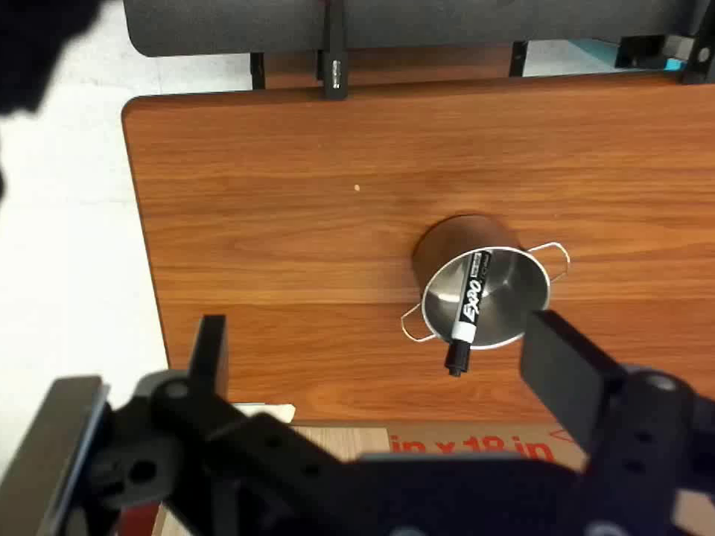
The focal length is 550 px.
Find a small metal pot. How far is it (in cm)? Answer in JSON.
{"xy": [462, 235], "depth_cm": 44.2}
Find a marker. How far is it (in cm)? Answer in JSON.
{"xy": [479, 259], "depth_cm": 45.9}
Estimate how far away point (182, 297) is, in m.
0.538
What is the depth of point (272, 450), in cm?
8.8
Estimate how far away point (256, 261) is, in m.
0.512
